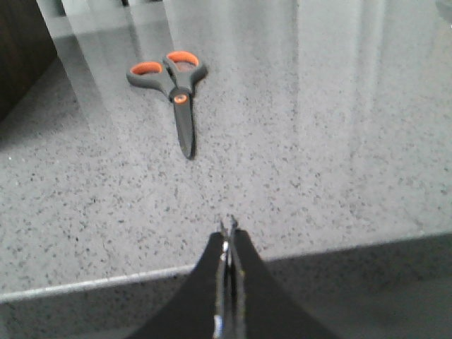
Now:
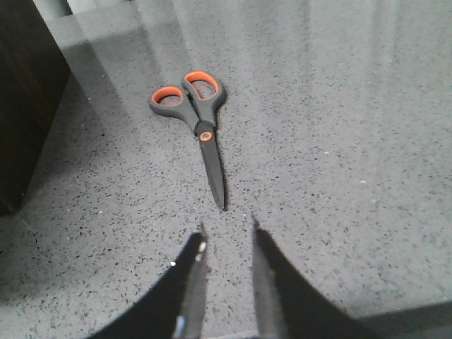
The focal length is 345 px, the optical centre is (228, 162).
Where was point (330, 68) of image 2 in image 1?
[312, 53]
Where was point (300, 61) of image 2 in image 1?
[283, 48]
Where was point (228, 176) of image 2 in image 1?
[199, 133]
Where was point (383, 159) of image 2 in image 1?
[361, 119]
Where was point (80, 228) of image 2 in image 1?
[32, 175]
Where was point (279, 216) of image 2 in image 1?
[248, 164]
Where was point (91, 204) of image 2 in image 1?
[49, 155]
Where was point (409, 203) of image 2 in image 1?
[386, 152]
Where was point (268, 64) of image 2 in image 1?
[251, 50]
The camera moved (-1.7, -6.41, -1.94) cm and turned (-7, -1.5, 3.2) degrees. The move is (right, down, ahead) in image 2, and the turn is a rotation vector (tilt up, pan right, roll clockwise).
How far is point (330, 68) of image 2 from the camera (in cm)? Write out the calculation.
In image 1: (312, 53)
Lens distortion: small
Corrected for the turn = (312, 53) rotated by (7, 1.5, -3.2) degrees = (318, -2)
Parallax in y = -2 - 68 = -70 px
Pixels from centre = -2 - 162 = -164 px
Depth = (focal length * move down - pixels from centre * move ahead) / parallax = (345 * (-6.41) - (-164) * (-1.94)) / (-70) = (-2211.45 - 318.16) / (-70) = -2529.61 / (-70) = 36.1 cm
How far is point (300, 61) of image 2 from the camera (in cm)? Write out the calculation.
In image 1: (283, 48)
Lens distortion: small
Corrected for the turn = (283, 48) rotated by (7, 1.5, -3.2) degrees = (287, -5)
Parallax in y = -5 - 61 = -66 px
Pixels from centre = -5 - 162 = -167 px
Depth = (focal length * move down - pixels from centre * move ahead) / parallax = (345 * (-6.41) - (-167) * (-1.94)) / (-66) = (-2211.45 - 323.98) / (-66) = -2535.43 / (-66) = 38.4 cm
